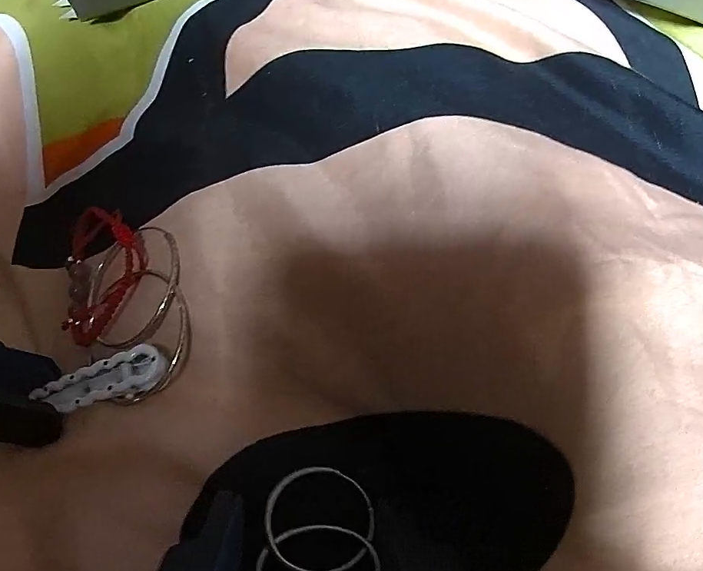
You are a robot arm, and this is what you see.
### What depth does the camera see the surface at [150, 328] at? Answer in mm.
141 mm

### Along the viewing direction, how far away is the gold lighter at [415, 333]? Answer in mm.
no gold lighter in view

### At which pixel can you see the bedspread, and how far away, in mm?
[471, 327], 114 mm

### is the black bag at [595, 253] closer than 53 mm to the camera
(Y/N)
black bag not found

